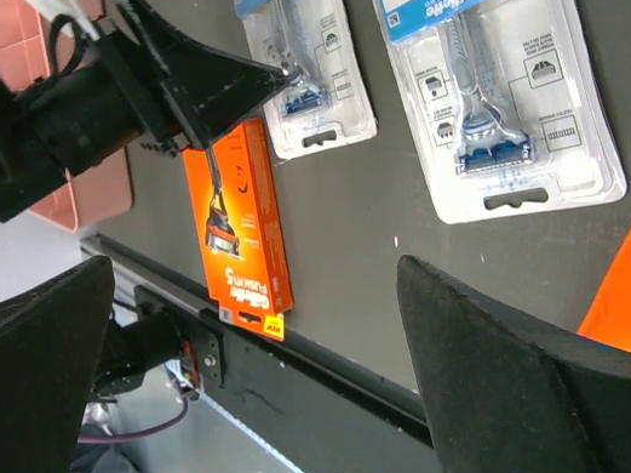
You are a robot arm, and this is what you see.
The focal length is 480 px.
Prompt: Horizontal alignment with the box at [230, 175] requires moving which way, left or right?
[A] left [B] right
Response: A

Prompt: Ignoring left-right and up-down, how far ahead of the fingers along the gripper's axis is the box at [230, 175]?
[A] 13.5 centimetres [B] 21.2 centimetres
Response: B

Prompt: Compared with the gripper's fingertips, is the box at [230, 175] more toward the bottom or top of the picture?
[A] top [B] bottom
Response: A

